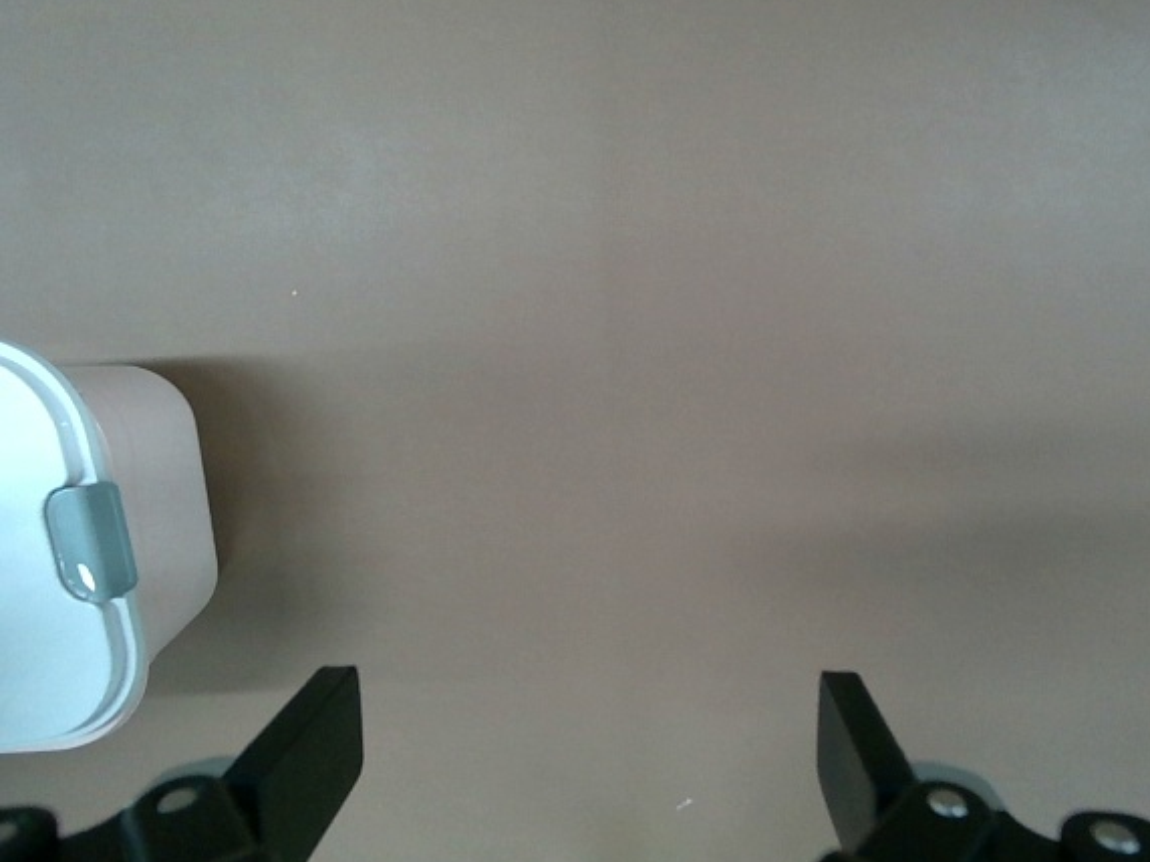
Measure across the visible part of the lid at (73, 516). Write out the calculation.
Real size ≈ 20.3 cm
Endpoints: (73, 389), (73, 746)
Apparent size = 746 − 389 = 357 px
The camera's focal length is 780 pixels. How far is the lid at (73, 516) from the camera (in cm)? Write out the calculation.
Distance = focal length × real size / apparent size = 780 × 20.3 / 357 = 44.4 cm
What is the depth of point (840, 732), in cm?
13.0
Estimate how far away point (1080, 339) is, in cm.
55.5
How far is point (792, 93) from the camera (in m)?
0.53
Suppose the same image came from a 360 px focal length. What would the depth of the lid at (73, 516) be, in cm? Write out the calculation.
Distance = focal length × real size / apparent size = 360 × 20.3 / 357 = 20.5 cm
